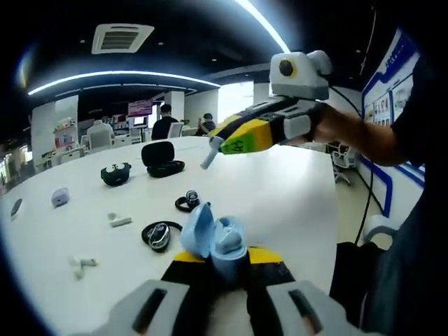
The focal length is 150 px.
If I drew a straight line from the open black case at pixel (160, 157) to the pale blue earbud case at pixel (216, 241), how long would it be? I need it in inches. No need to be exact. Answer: That's roughly 12 inches.
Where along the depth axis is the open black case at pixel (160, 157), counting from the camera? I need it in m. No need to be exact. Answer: Somewhere near 0.32 meters.
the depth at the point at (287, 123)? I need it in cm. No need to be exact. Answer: I'd say 13 centimeters.
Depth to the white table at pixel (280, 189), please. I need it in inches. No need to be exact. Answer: About 10 inches.
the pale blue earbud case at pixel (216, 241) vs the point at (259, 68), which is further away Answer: The point at (259, 68), by depth.
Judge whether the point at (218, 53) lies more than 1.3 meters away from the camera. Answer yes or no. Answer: yes
